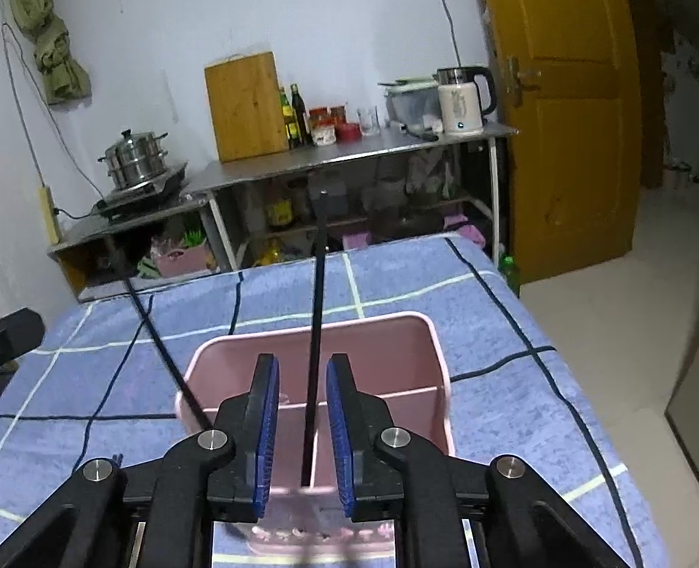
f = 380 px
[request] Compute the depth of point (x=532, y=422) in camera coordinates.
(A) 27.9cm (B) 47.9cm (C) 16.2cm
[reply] (A) 27.9cm
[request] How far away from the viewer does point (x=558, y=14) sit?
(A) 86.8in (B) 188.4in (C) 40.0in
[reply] (C) 40.0in
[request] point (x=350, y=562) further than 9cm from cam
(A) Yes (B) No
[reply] (A) Yes
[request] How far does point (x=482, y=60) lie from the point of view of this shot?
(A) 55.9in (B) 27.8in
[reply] (A) 55.9in
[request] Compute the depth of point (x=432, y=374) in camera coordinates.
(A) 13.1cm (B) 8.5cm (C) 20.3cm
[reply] (C) 20.3cm
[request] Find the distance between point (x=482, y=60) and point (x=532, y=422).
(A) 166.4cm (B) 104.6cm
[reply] (A) 166.4cm
